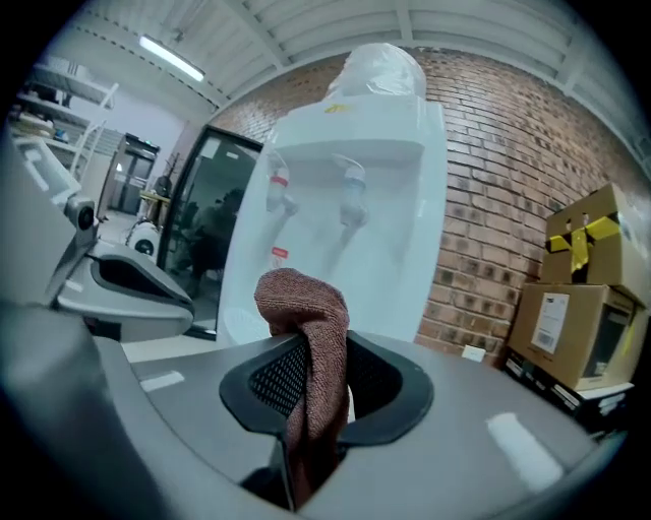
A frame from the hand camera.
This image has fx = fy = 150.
In the comparison between the spot at pixel <381, 182> and the spot at pixel <247, 234>, the closer to the camera is the spot at pixel <381, 182>.
Looking through the camera, the spot at pixel <229, 222> is about 64.7 centimetres away.
A string stretched from the spot at pixel <296, 266> to the spot at pixel <229, 222> would measure 62.2 centimetres.
From the lens, the spot at pixel <327, 122> is about 18.6 centimetres away.
